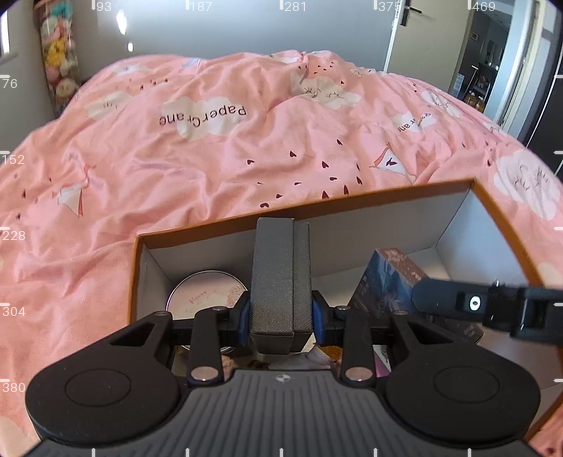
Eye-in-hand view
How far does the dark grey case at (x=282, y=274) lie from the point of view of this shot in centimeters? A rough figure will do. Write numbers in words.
Fourteen centimetres
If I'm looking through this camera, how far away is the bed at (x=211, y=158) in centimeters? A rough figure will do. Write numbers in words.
Thirty-nine centimetres
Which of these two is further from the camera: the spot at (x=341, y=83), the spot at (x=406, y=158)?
The spot at (x=341, y=83)
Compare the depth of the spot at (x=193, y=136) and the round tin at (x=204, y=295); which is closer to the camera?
The round tin at (x=204, y=295)
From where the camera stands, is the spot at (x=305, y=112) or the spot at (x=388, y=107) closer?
The spot at (x=305, y=112)
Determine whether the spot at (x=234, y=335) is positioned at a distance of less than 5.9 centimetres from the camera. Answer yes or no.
No
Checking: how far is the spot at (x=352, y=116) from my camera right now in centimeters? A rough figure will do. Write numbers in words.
Fifty-seven centimetres
